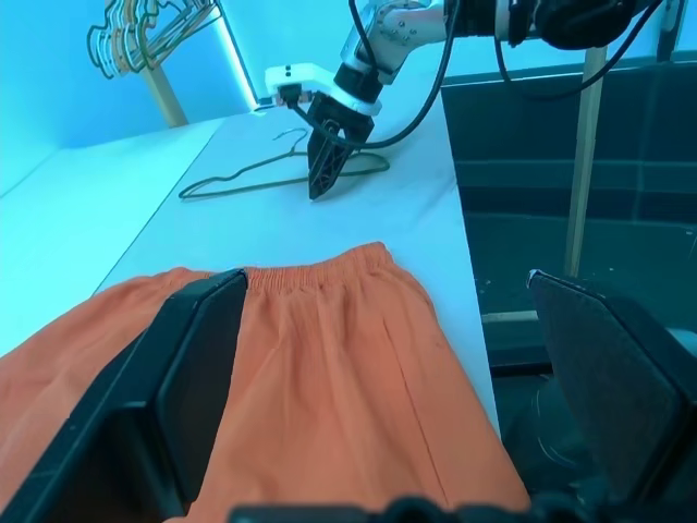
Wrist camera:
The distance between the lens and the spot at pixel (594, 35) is 0.334 meters.
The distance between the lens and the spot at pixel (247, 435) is 0.268 meters.
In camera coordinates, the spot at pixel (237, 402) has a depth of 0.287 meters.
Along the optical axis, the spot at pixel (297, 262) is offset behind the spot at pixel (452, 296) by 0.085 meters.
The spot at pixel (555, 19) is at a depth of 0.332 meters.
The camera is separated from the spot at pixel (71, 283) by 0.475 meters.
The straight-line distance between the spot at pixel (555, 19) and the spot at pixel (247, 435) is 0.379 meters.
